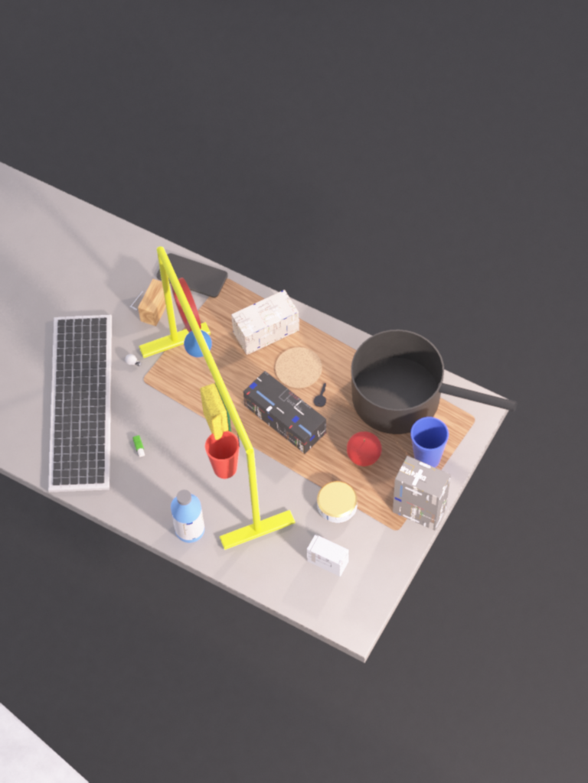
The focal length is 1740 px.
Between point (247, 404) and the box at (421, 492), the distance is forty-eight centimetres.
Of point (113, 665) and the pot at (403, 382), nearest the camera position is the pot at (403, 382).
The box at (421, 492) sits three hundred fifty-six centimetres from the camera.
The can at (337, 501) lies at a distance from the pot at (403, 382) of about thirty-four centimetres.
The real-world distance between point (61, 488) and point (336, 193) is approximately one hundred seventy-three centimetres.
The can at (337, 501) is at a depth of three hundred sixty-eight centimetres.
